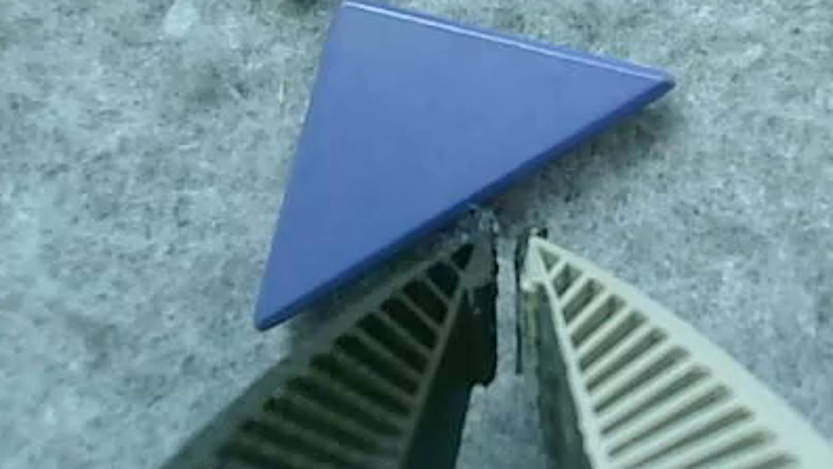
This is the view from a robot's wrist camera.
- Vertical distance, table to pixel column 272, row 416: 0.04 metres
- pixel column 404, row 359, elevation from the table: 0.03 metres
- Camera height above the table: 0.13 metres
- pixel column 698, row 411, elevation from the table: 0.04 metres
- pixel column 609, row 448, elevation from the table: 0.04 metres
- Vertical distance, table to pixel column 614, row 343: 0.03 metres
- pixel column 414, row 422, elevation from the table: 0.04 metres
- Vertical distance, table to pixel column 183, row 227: 0.00 metres
